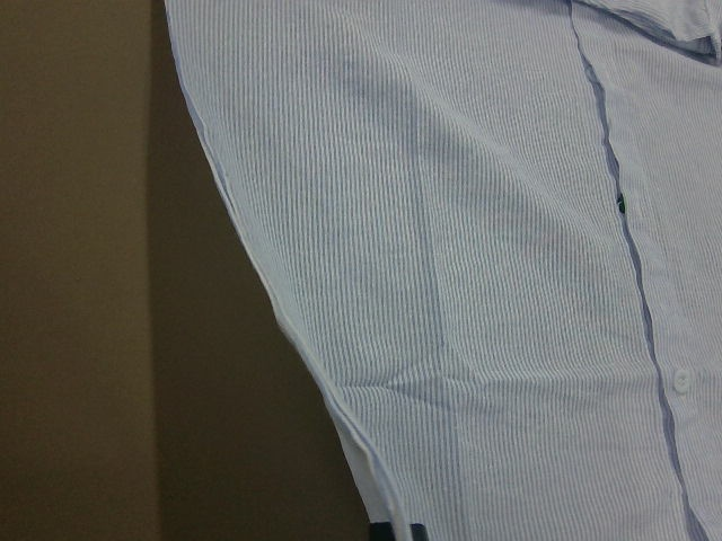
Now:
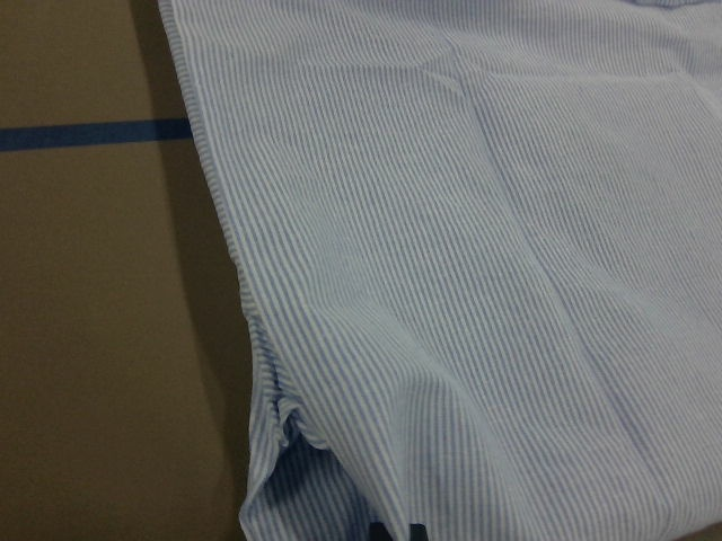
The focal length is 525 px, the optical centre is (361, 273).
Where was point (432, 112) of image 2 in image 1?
out of view
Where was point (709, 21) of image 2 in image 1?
out of view
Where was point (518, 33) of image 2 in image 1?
out of view
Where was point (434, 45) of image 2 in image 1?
out of view
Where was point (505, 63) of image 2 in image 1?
out of view
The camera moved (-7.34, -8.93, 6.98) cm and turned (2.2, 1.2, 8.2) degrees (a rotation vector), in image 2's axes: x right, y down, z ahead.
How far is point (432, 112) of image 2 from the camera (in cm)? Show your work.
Same point in image 1: out of view, so can't triangulate
Depth ≈ 24.2 cm
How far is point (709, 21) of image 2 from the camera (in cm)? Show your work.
Same point in image 1: out of view, so can't triangulate
Depth ≈ 33.4 cm
